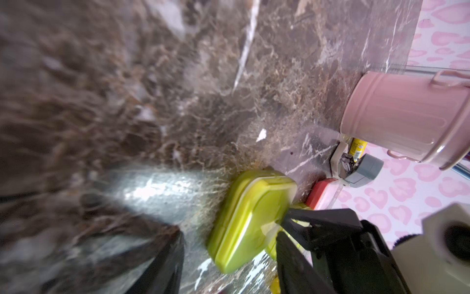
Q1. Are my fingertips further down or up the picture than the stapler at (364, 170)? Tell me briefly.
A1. The fingertips are further down in the picture.

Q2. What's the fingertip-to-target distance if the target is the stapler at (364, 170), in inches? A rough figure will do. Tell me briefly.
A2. Right now, the stapler at (364, 170) is 11 inches from the gripper tips.

